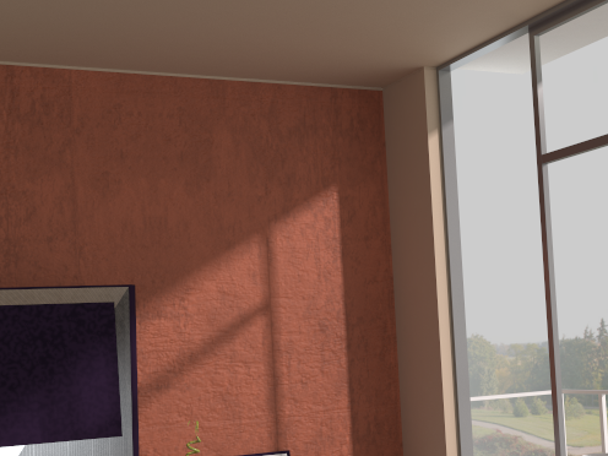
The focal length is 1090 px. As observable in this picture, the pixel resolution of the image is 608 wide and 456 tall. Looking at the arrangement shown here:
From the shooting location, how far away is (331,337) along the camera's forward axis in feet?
22.9

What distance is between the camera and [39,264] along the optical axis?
6349 millimetres

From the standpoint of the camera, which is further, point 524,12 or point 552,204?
point 552,204

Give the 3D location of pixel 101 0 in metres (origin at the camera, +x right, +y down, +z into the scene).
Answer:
(-0.96, -1.08, 5.42)

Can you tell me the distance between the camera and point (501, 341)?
76.1 ft

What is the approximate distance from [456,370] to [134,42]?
2.68 metres

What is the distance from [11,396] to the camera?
19.0 ft

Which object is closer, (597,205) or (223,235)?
(223,235)

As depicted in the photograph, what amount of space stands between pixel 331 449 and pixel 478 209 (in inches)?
678

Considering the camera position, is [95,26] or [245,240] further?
[245,240]

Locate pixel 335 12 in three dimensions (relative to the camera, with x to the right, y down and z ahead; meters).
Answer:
(0.17, -1.11, 5.70)

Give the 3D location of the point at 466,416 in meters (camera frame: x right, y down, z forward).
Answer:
(1.00, 1.16, 6.59)

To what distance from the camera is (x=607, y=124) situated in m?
23.0

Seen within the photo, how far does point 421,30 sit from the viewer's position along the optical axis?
238 inches

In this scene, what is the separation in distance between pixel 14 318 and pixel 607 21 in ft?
11.8

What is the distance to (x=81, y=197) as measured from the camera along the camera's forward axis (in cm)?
649

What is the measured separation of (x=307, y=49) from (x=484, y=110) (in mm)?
17933

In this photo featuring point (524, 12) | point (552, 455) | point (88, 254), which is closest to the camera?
point (524, 12)

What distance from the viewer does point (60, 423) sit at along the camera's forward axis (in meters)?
5.84

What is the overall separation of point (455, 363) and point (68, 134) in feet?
8.72

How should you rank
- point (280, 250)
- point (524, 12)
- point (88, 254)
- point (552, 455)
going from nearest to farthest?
1. point (524, 12)
2. point (88, 254)
3. point (280, 250)
4. point (552, 455)

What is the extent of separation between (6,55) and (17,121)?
0.37 meters

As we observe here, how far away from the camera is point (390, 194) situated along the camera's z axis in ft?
23.7
